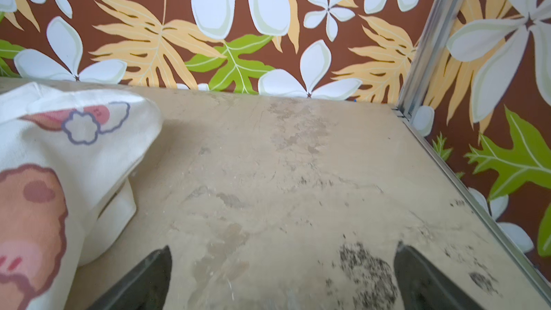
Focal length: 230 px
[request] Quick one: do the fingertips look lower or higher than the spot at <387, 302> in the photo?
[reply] higher
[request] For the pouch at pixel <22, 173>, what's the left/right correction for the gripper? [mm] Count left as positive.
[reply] 162
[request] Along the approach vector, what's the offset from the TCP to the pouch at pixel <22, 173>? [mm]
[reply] 53
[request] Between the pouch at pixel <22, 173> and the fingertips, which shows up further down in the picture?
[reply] the fingertips
